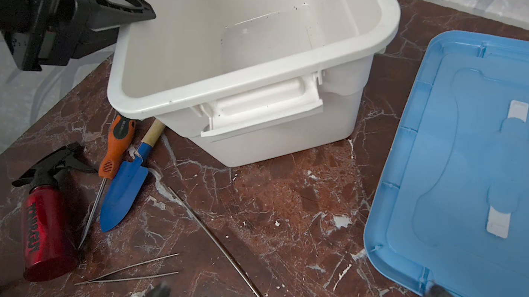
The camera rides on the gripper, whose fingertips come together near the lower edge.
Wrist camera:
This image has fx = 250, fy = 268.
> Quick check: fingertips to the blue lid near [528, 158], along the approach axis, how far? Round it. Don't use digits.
nineteen centimetres
